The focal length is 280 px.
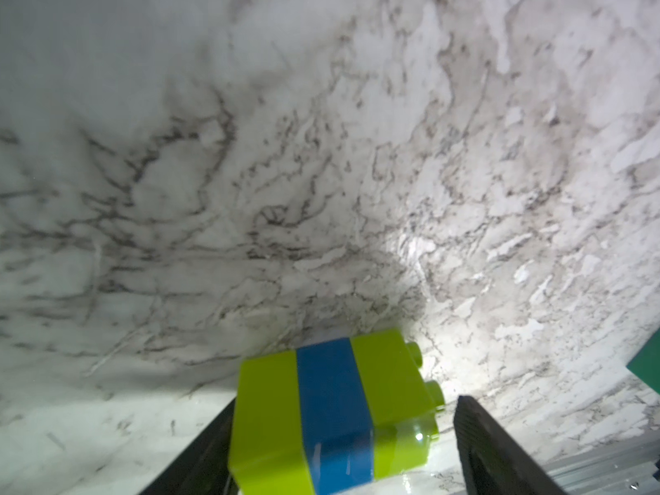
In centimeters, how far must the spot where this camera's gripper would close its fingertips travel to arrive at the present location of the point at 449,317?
4.9

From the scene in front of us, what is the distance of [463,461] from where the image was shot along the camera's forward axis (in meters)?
0.08

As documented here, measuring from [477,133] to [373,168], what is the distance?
30mm

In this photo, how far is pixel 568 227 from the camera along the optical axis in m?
0.09

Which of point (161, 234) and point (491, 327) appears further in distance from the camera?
point (491, 327)

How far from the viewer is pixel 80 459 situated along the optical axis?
0.339 ft

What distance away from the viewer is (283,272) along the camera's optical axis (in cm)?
8.3

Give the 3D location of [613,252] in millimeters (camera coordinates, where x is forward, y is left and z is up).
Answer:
(105, -116, -2)

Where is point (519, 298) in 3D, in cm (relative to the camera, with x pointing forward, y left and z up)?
(10.7, -7.7, -1.9)

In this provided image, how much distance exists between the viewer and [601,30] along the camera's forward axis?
0.07 meters

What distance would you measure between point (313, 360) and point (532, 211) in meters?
0.09

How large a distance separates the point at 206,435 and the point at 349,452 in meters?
0.04

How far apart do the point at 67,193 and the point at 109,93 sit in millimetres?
23

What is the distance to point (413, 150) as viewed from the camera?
0.238 feet

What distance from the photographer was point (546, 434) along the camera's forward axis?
17.2 cm

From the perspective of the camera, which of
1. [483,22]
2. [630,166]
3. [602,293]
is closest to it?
[483,22]

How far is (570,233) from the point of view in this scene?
0.10 m

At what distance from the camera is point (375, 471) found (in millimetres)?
73

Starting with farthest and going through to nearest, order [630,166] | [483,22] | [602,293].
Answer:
[602,293] → [630,166] → [483,22]

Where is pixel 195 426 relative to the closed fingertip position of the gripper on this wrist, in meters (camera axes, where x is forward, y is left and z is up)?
(0.013, 0.057, -0.011)

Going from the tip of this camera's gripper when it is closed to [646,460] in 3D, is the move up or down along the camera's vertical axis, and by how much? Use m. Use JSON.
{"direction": "down", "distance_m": 0.146}

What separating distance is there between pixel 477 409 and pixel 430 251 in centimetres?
4.7

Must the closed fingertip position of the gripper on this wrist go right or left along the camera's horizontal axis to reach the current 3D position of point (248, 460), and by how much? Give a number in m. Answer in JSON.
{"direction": "left", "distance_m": 0.027}

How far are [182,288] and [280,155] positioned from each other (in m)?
0.04

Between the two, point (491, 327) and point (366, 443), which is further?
point (491, 327)

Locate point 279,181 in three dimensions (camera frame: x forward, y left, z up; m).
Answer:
(0.071, 0.012, 0.015)

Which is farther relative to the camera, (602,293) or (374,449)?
(602,293)
